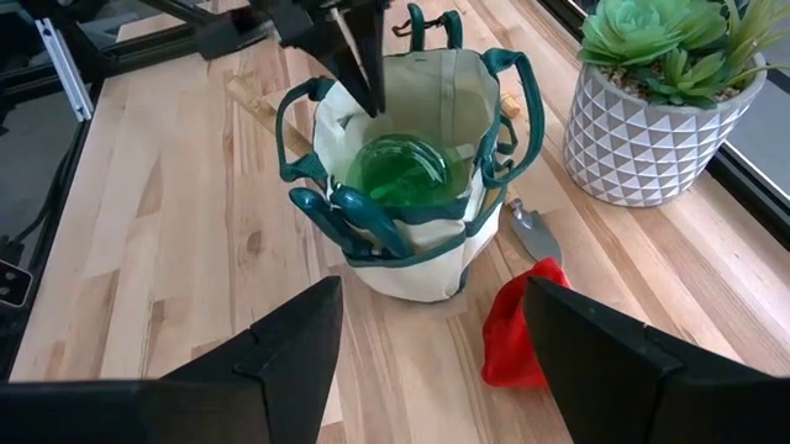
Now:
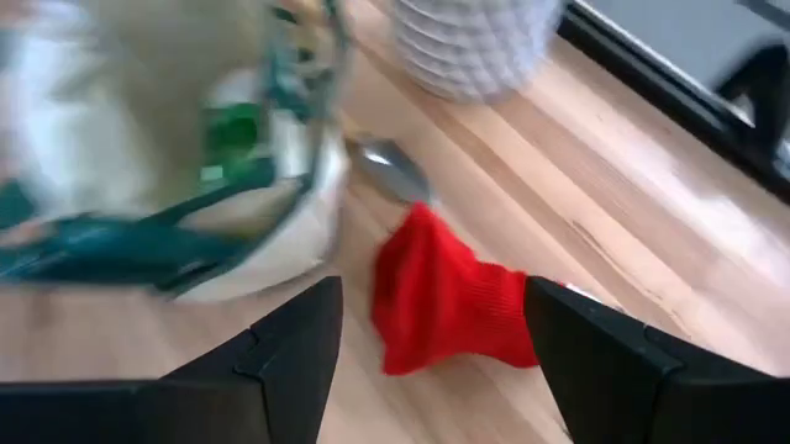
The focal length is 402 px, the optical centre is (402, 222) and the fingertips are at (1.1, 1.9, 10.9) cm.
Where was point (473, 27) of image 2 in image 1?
[635, 145]
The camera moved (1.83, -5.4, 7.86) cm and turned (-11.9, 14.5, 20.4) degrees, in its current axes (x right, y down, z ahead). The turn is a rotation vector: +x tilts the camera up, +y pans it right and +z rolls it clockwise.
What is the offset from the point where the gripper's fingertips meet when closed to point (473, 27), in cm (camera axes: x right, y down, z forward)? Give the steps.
Match in image 1: (635, 145)
Lens distortion: small
Corrected for the turn = (635, 145) rotated by (11.9, -14.5, -20.4) degrees = (475, 8)
Parallax in y = 8 - 27 = -19 px
Pixels from centre = 8 - 222 = -214 px
Depth = (focal length * move down - pixels from centre * move ahead) / parallax = (402 * (-5.4) - (-214) * 7.86) / (-19) = (-2170.8 - (-1682.04)) / (-19) = -488.76 / (-19) = 25.7 cm
Right of the camera = (x - centre x) * depth / focal length = (473 - 402) * 25.7 / 402 = 4.5 cm
Down from the camera = (y - centre y) * depth / focal length = (27 - 222) * 25.7 / 402 = -12.5 cm
From the fingertips = (right, down, depth) - fingertips = (4.5, -12.5, 25.7) - (1.1, 1.9, 10.9) = (3.4, -14.4, 14.8) cm
If I closed now, would that point be between the fingertips? no
